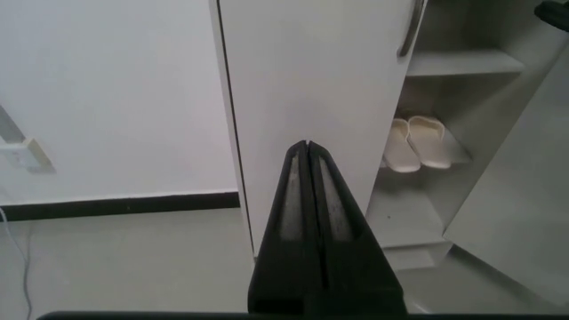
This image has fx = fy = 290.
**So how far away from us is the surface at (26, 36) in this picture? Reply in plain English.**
22.5 inches, roughly.

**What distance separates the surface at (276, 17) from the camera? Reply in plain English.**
12.9 inches.

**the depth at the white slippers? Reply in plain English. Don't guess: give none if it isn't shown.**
I'd say 24.9 inches.

